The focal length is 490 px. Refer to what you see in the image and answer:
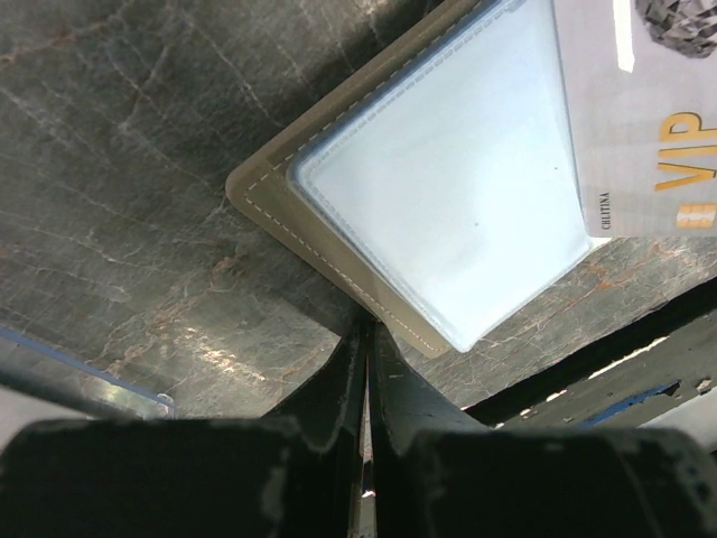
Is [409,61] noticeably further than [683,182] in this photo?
No

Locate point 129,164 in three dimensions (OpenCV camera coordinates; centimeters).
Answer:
(-4.3, -1.9, 9.1)

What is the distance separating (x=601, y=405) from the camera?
0.268 meters

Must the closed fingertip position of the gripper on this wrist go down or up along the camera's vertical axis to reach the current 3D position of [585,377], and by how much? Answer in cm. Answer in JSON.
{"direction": "down", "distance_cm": 3.4}

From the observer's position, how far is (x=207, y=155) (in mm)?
95

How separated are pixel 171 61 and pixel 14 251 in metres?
0.051

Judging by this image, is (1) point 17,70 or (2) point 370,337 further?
(2) point 370,337

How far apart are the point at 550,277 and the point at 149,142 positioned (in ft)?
0.361

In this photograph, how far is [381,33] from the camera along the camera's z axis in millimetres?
88

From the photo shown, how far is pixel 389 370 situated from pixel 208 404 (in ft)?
0.252

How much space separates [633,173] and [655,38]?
35 millimetres

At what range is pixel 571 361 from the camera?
0.228 metres

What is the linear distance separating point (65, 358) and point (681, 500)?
0.421 ft

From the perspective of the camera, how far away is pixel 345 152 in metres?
0.089

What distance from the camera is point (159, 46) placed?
3.12 inches

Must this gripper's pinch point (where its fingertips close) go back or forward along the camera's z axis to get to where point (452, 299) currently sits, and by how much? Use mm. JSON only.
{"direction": "back", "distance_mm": 19}

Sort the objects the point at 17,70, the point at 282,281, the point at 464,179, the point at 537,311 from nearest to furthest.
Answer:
1. the point at 17,70
2. the point at 464,179
3. the point at 282,281
4. the point at 537,311

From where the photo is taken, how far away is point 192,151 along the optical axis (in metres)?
0.093

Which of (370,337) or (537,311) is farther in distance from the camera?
(537,311)

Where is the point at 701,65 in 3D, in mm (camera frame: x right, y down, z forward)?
(65, -38, 89)

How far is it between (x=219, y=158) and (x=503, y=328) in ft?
0.402

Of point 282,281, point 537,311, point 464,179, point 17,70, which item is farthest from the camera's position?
point 537,311

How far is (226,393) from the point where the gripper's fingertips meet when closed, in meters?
0.048

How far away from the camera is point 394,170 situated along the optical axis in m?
0.095

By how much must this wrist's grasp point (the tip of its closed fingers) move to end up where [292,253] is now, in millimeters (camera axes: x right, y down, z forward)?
(-18, -23, -30)

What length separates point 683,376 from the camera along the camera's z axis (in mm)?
270

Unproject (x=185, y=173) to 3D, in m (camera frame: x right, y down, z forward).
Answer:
(-0.034, -0.019, 0.096)
